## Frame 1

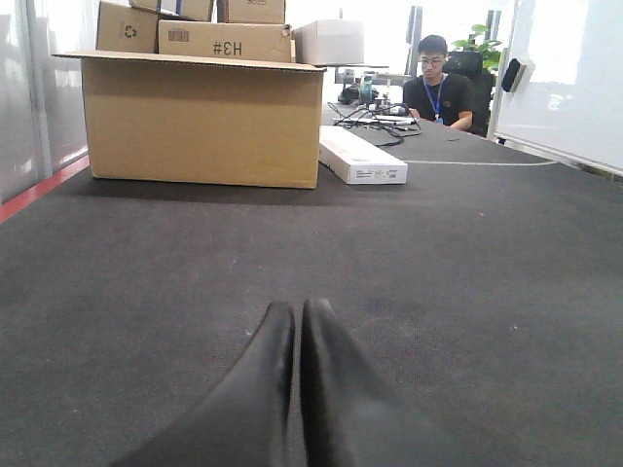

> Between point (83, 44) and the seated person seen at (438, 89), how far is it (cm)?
roughly 242.6 cm
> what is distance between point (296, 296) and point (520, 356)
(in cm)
roughly 23.2 cm
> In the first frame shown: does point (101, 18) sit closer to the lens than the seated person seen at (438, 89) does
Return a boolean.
true
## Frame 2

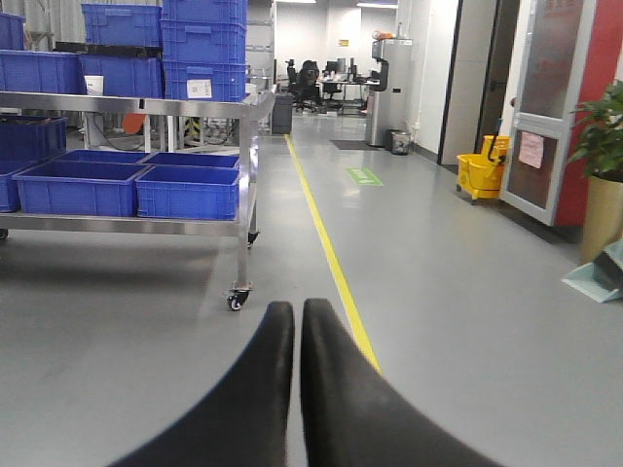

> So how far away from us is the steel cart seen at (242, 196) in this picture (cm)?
roughly 192.6 cm
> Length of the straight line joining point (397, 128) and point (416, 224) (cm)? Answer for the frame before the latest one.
roughly 124.9 cm
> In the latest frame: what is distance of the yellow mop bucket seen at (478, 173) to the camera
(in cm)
roughly 386.4 cm
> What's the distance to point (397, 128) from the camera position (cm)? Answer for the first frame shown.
roughly 199.4 cm
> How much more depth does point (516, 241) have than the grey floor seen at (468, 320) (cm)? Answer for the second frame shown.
roughly 103.2 cm
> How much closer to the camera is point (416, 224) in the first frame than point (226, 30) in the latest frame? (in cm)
111.2 cm
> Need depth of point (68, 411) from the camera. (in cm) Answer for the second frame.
roughly 143.5 cm
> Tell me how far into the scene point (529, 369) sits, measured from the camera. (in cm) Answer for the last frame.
roughly 178.1 cm
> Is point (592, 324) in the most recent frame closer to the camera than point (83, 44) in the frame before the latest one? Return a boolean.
false
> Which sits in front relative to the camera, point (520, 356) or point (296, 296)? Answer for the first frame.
point (520, 356)
